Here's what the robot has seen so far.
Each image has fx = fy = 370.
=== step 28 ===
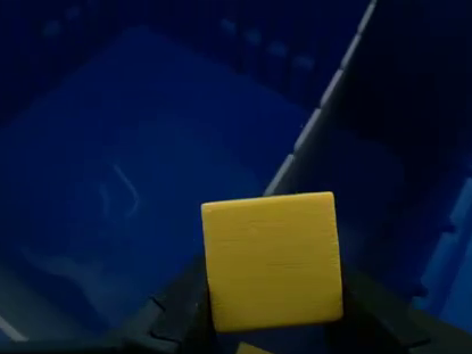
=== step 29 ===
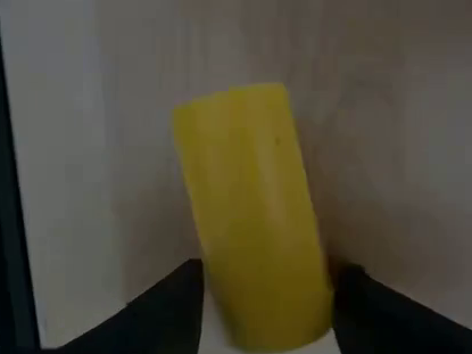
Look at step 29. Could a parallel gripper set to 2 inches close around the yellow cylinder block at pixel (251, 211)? yes
